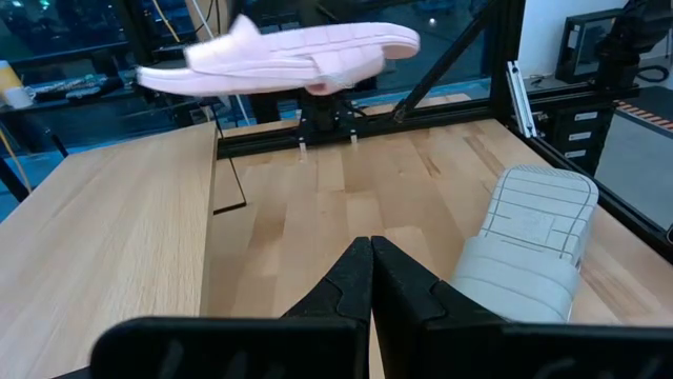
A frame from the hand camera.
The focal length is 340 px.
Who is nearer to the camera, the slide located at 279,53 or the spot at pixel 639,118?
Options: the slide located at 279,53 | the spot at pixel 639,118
the slide located at 279,53

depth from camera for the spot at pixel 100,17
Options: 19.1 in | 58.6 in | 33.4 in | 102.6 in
102.6 in

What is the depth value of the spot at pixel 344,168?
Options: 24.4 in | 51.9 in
24.4 in

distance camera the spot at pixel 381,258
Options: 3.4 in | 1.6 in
3.4 in

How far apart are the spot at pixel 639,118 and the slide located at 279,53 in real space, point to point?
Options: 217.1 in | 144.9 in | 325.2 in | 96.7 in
96.7 in

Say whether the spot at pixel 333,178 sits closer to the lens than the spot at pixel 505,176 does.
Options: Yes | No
No

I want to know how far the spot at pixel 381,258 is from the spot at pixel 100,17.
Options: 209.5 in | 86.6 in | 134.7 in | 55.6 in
134.7 in

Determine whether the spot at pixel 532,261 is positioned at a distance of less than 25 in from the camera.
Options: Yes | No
Yes

